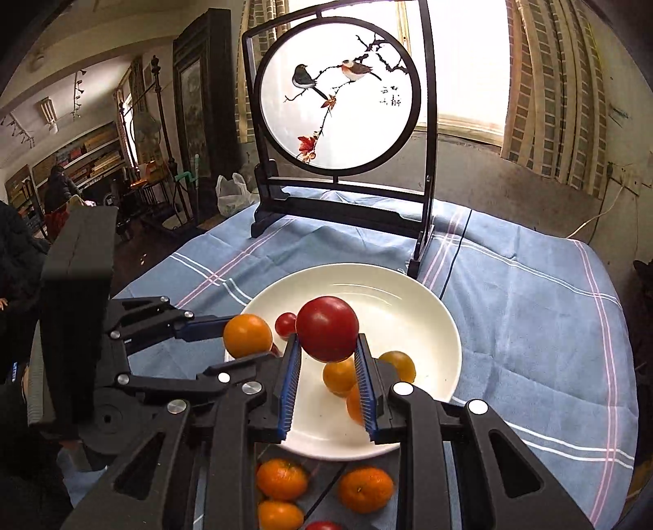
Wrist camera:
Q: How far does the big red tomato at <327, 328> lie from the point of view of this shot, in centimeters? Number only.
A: 10.8
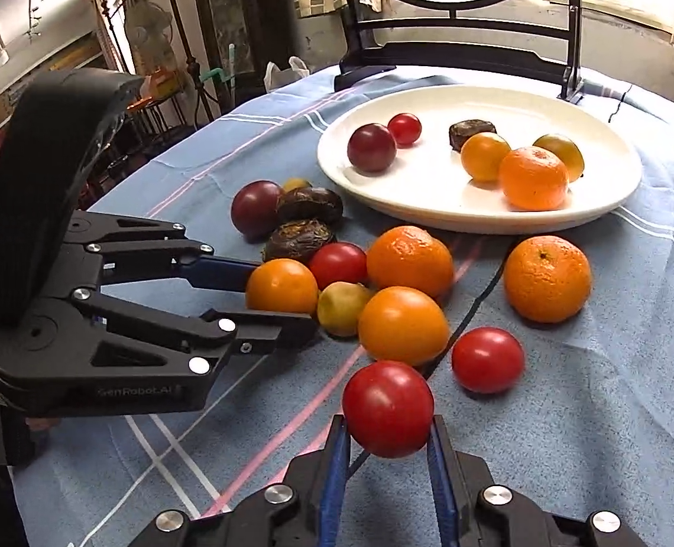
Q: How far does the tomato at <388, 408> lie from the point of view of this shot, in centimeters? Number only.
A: 10.1
